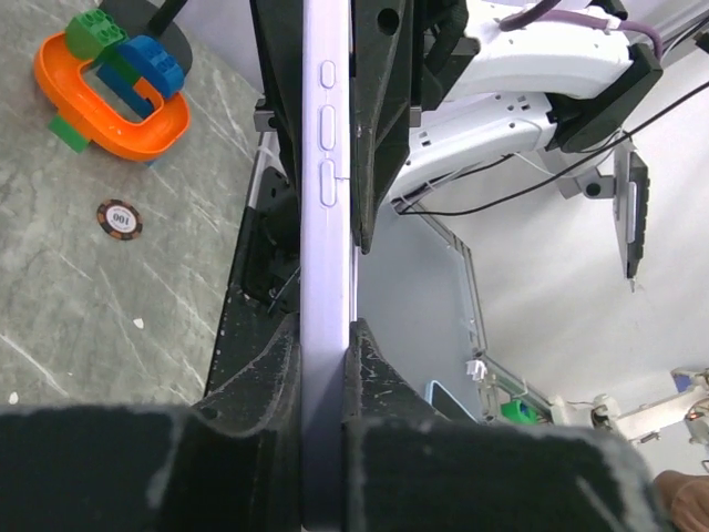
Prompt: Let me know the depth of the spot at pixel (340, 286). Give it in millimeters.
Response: I'd estimate 115 millimeters.

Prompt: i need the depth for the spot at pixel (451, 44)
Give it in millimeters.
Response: 308 millimeters, roughly.

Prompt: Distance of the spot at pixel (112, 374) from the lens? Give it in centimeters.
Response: The camera is 35.9 centimeters from the spot at pixel (112, 374).

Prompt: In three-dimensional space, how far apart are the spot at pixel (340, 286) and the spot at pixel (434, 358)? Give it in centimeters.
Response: About 66.4 centimeters apart.

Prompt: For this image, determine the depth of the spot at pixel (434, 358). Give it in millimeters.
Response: About 751 millimeters from the camera.

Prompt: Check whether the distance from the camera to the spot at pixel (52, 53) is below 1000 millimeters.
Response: yep

